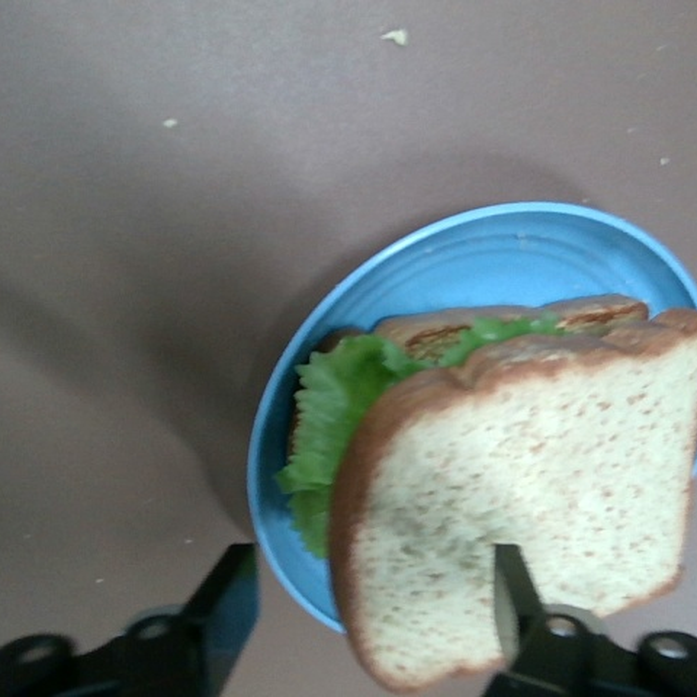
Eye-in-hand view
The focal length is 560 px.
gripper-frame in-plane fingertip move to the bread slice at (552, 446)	Right: 5.3 cm / up: 3.5 cm
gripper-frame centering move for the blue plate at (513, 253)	Right: 4.9 cm / up: 9.6 cm
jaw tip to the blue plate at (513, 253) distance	12.0 cm
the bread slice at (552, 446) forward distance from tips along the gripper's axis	0.6 cm
